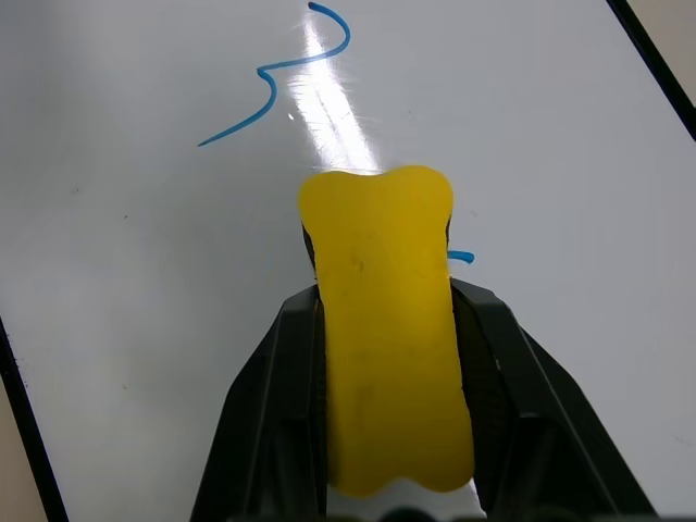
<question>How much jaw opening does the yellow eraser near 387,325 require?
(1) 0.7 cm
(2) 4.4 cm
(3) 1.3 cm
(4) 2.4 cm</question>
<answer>(4) 2.4 cm</answer>
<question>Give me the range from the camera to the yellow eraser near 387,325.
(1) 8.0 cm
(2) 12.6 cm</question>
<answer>(1) 8.0 cm</answer>
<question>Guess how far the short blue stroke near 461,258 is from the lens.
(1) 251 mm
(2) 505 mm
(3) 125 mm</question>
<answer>(3) 125 mm</answer>
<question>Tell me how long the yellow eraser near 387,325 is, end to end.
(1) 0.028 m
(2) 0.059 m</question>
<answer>(2) 0.059 m</answer>
